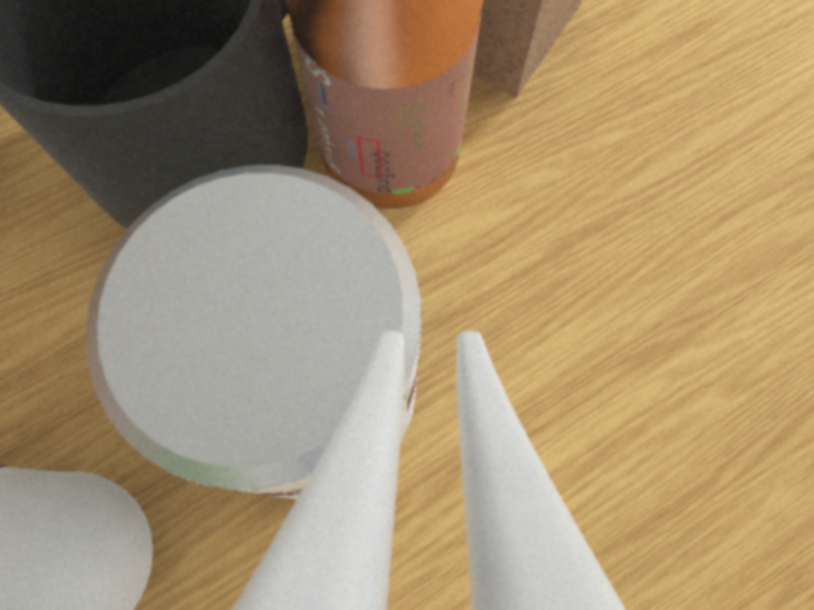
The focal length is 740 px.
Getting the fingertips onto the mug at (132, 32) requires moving 11.5 cm left, 5.9 cm up and 17.2 cm forward.
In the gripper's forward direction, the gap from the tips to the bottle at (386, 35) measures 7.1 cm.
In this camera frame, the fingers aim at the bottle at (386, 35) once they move up.
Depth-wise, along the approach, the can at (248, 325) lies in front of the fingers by 2.2 cm.
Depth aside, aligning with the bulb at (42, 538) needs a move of 10.4 cm left and 7.1 cm down.
